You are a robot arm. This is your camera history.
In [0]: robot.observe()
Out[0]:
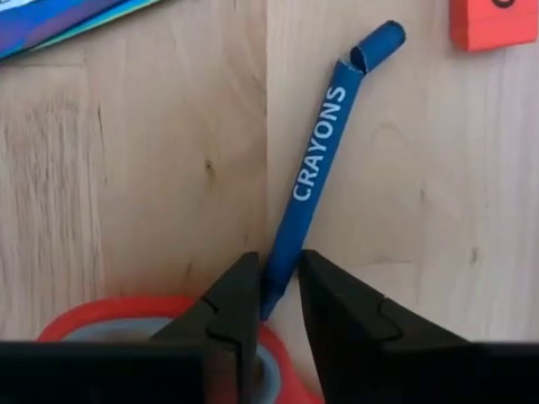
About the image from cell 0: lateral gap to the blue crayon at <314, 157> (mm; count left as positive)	-7
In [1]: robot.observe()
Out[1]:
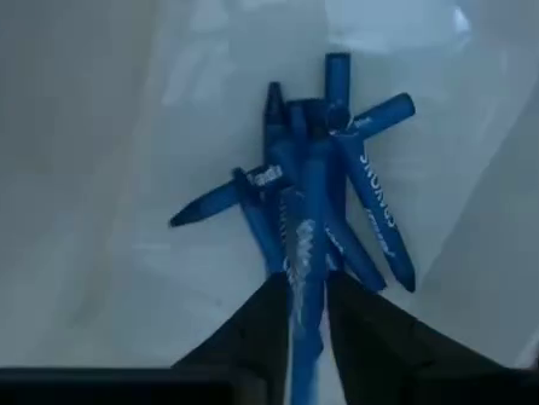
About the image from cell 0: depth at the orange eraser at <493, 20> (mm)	85
